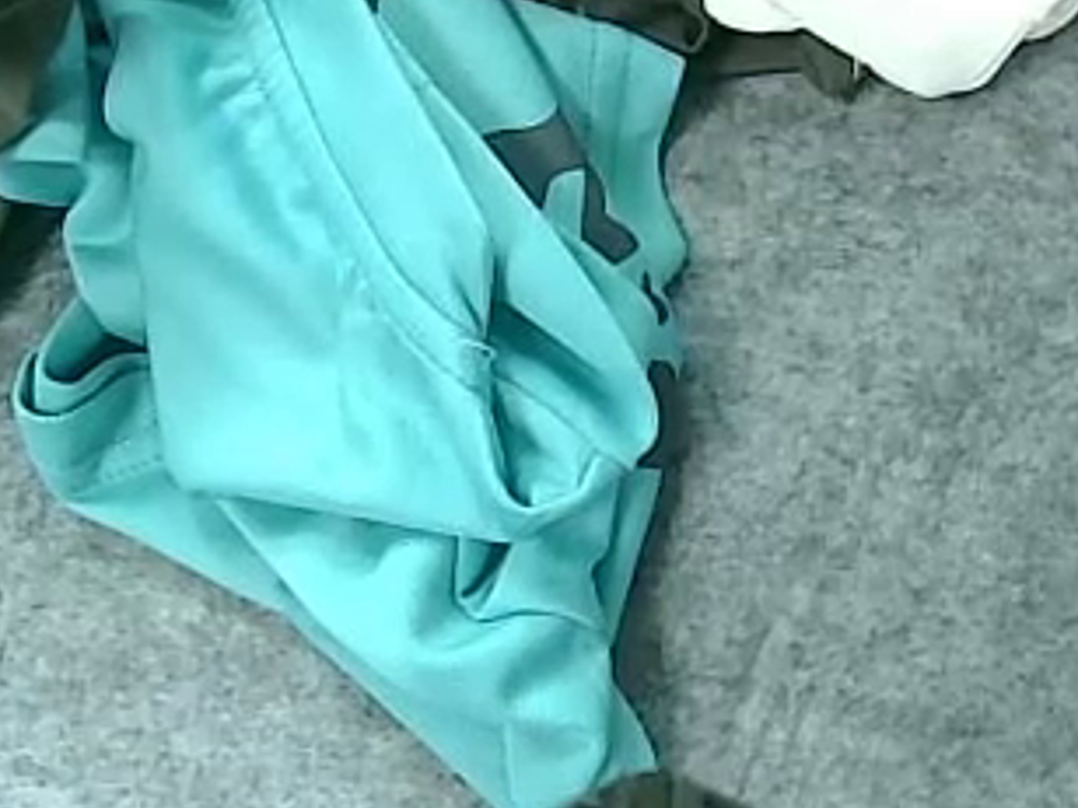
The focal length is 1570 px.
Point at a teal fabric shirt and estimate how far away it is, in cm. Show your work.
Position in the image: (365, 341)
Endpoints: (77, 289), (665, 196)
Size in pixels = √((665 − 77)² + (289 − 196)²) = 595 px
Real size ≈ 11.4 cm
Distance from the camera = focal length × real size / size in pixels = 1570 × 11.4 / 595 = 30.1 cm
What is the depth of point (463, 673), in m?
0.273
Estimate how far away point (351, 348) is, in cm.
28.0
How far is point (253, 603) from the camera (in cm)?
31.3
